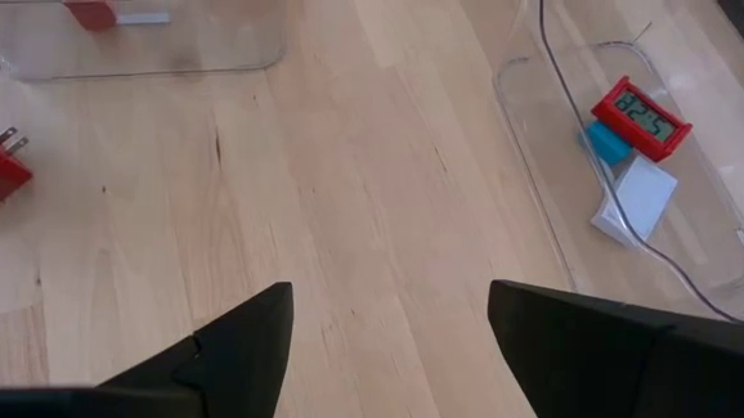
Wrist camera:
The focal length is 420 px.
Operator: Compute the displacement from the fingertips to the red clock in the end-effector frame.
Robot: right by 20.5 cm, up by 2.4 cm and forward by 22.6 cm
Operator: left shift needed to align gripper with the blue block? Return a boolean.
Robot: false
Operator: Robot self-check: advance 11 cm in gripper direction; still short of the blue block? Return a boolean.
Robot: true
